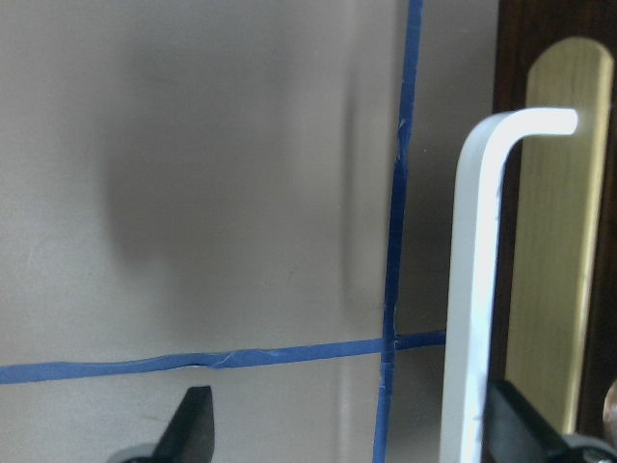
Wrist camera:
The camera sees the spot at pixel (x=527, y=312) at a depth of 0.175 m.
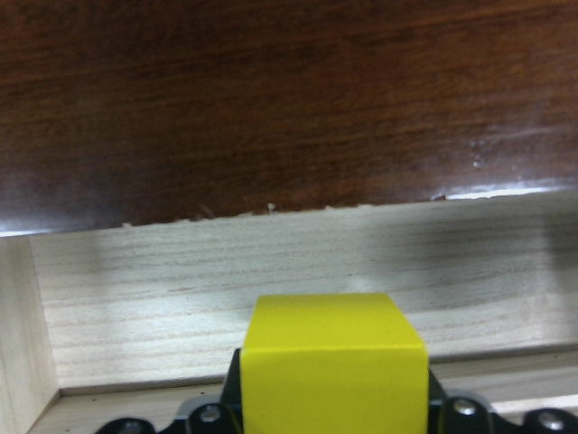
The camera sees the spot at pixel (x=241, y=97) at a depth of 0.127 m.
